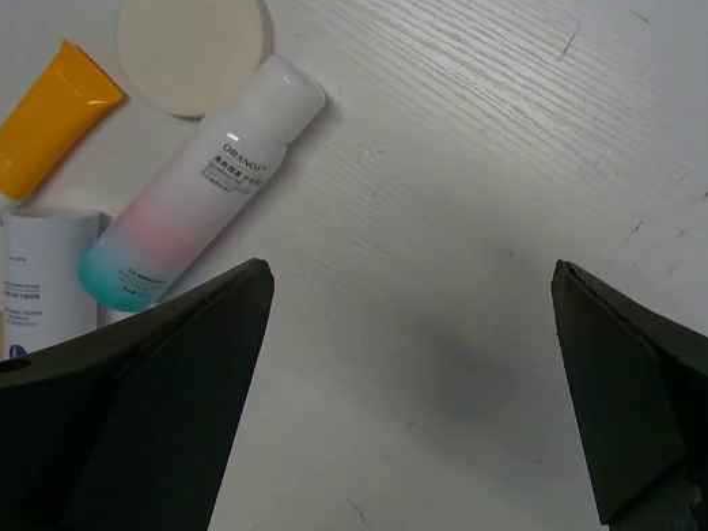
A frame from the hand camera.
Prompt: From the camera's view, if a tape measure were pulled out from the pink tube at (x=203, y=205) to reach the gripper, which way would it extend, right or left?
Response: right

Prompt: Nudging the pink tube at (x=203, y=205) so it sits further from the image's vertical centre line means moving it which way, right or left?
Response: left

